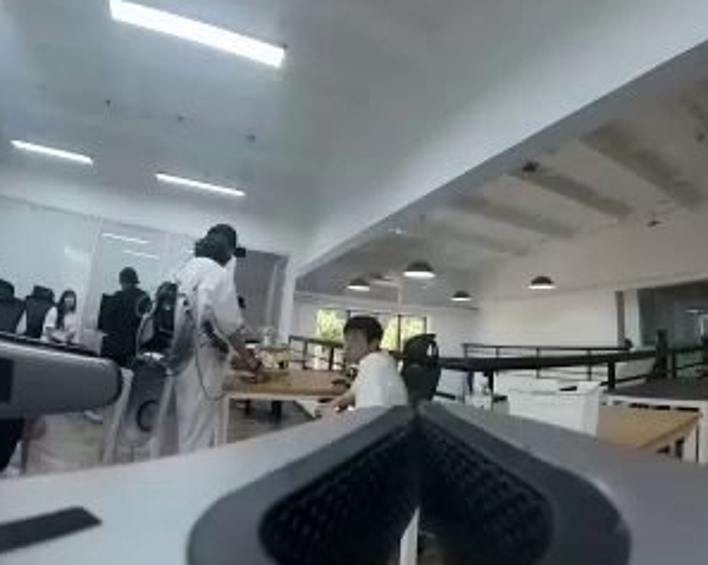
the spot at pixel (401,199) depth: 9.6 feet.
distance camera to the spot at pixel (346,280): 23.5 feet.
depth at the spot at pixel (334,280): 23.3 feet.
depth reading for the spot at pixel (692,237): 15.2 feet.
